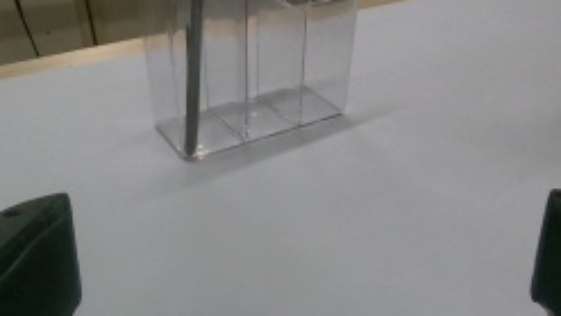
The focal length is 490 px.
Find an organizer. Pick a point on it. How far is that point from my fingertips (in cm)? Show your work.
Where the fingertips would meet: pixel (299, 212), depth ≈ 11.4 cm
Organizer: pixel (275, 14), depth ≈ 28.2 cm
Forward = object depth − fingertip depth = 28.2 − 11.4 = 16.8 cm
Right of the fingertips ≈ 0.1 cm
Down from the fingertips ≈ -10.2 cm
Total distance = √(forward² + right² + down²) = √(16.8² + 0.1² + (-10.2)²) = 19.7 cm
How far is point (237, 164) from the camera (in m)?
0.31
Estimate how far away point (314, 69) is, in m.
0.32
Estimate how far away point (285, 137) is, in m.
0.33
